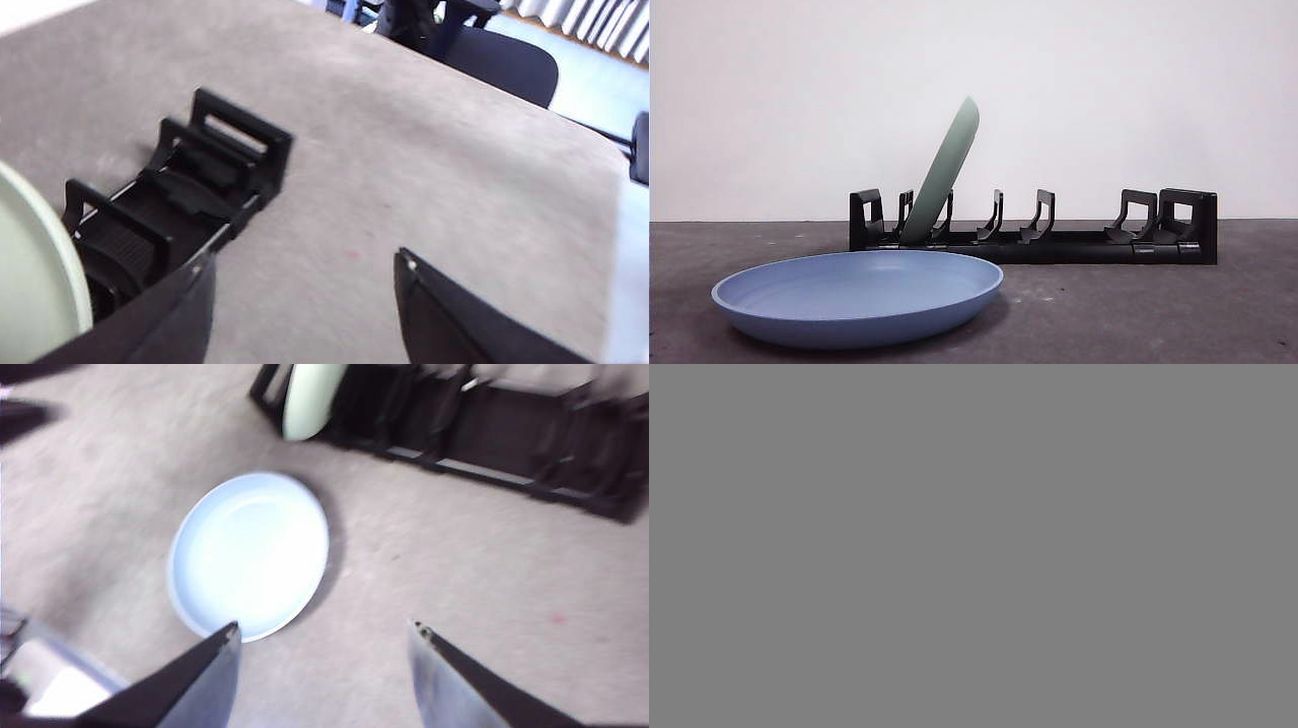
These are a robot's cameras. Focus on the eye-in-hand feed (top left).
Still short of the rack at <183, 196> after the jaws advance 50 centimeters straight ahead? No.
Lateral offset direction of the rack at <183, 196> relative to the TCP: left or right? Should be left.
